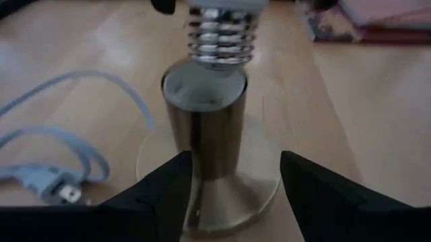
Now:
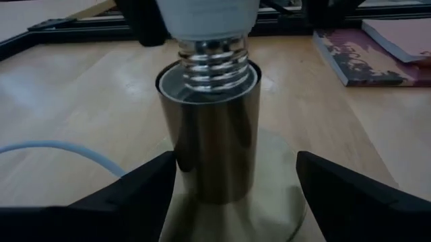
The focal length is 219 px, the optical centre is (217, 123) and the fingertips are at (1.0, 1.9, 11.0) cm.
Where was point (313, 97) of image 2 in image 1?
[288, 49]
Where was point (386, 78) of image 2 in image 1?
[342, 37]
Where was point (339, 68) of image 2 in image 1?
[310, 29]
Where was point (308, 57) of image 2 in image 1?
[288, 19]
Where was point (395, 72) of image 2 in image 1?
[349, 33]
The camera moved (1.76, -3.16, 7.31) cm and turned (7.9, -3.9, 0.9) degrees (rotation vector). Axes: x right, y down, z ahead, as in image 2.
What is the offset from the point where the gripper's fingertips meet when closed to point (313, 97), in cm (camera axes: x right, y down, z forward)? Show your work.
Same point in image 1: (288, 49)
Lens distortion: small
Corrected for the turn = (288, 49) rotated by (-7.9, 3.9, -0.9) degrees = (301, 79)
Disparity in y = 79 - 97 = -18 px
Pixels from centre = 79 - 123 = -44 px
Depth = (focal length * move down - pixels from centre * move ahead) / disparity = (219 * (-3.16) - (-44) * 7.31) / (-18) = (-692.04 - (-321.64)) / (-18) = -370.4 / (-18) = 20.6 cm
Right of the camera = (x - centre x) * depth / focal length = (313 - 217) * 20.6 / 219 = 9.0 cm
Down from the camera = (y - centre y) * depth / focal length = (97 - 123) * 20.6 / 219 = -2.4 cm
Offset = (right, down, depth) - fingertips = (9.0, -2.4, 20.6) - (1.0, 1.9, 11.0) = (8.0, -4.3, 9.6) cm
Between the fingers? no
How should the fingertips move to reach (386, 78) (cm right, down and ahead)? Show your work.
Same point in image 1: (342, 37)
Lens distortion: small
Corrected for the turn = (342, 37) rotated by (-7.9, 3.9, -0.9) degrees = (355, 65)
Disparity in x = 355 - 386 = -31 px
Pixels from centre = 355 - 217 = 138 px
Depth = (focal length * move right - pixels from centre * move ahead) / disparity = (219 * 1.76 - 138 * 7.31) / (-31) = (385.44 - 1008.78) / (-31) = -623.34 / (-31) = 20.1 cm
Right of the camera ~ 15.8 cm
Down from the camera ~ -4.2 cm
Offset = (right, down, depth) - fingertips = (15.8, -4.2, 20.1) - (1.0, 1.9, 11.0) = (14.8, -6.1, 9.1) cm
Between the fingers? no
